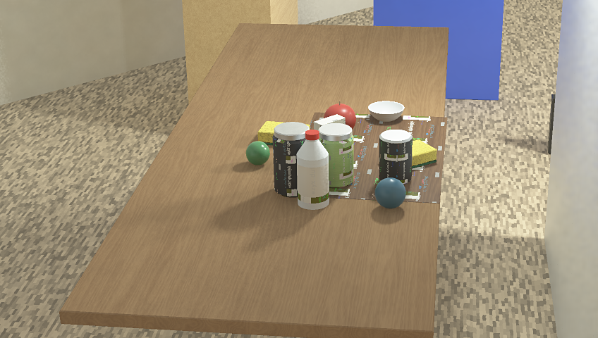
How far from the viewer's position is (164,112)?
5067 millimetres

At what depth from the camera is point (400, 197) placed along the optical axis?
2.400 metres

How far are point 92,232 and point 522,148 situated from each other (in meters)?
1.778

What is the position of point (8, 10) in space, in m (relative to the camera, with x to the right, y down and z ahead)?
(-1.306, -0.714, 5.072)

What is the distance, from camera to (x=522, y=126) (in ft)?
15.839

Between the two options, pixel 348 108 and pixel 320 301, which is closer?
pixel 320 301

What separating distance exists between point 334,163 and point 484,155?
85.20 inches

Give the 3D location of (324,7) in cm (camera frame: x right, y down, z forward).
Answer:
(14.0, -90.3, 630.3)

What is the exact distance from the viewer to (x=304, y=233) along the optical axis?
233.6cm

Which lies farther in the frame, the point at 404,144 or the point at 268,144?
the point at 268,144

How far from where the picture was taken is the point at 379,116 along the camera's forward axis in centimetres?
286.3

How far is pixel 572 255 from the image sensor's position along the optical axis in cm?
301.7

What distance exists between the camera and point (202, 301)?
2.096 meters

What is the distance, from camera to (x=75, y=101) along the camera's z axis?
17.132 feet

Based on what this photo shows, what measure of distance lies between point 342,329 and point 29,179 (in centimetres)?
268.8

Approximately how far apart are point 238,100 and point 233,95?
43 mm

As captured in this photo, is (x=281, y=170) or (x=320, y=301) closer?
(x=320, y=301)
